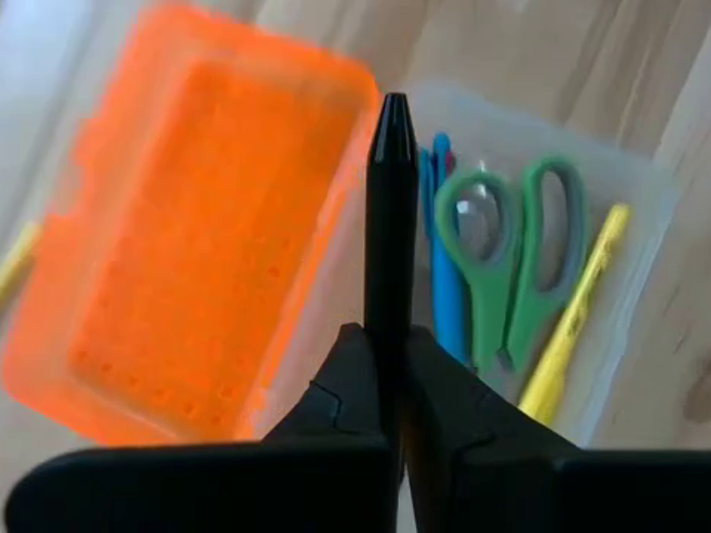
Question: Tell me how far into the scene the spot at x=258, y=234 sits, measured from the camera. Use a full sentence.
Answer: Relative to the camera, the spot at x=258, y=234 sits at a depth of 262 millimeters.

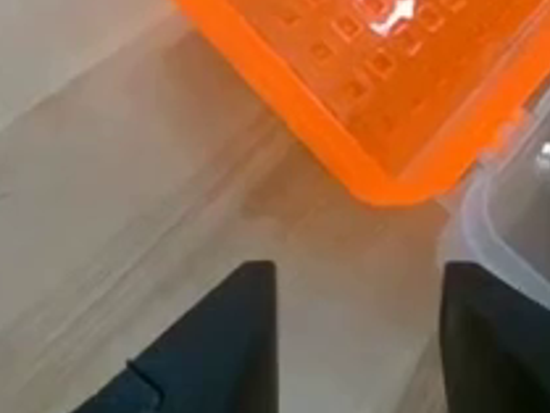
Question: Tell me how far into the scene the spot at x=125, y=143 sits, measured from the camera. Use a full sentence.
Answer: Relative to the camera, the spot at x=125, y=143 sits at a depth of 266 millimeters.

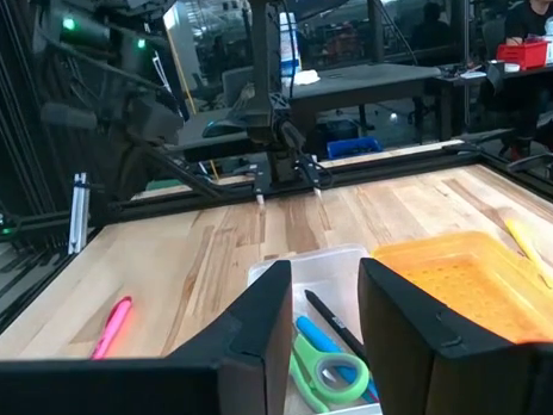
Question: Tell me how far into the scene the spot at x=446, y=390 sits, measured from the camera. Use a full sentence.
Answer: Relative to the camera, the spot at x=446, y=390 sits at a depth of 55 millimeters.

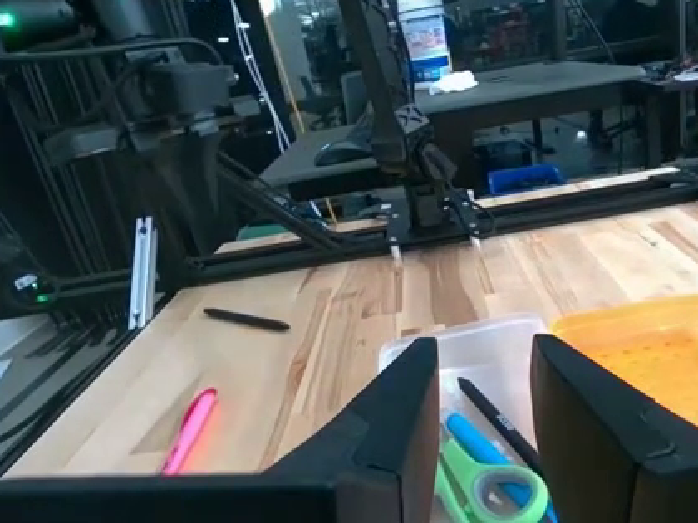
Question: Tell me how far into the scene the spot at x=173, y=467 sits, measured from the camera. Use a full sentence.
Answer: Relative to the camera, the spot at x=173, y=467 sits at a depth of 411 millimeters.

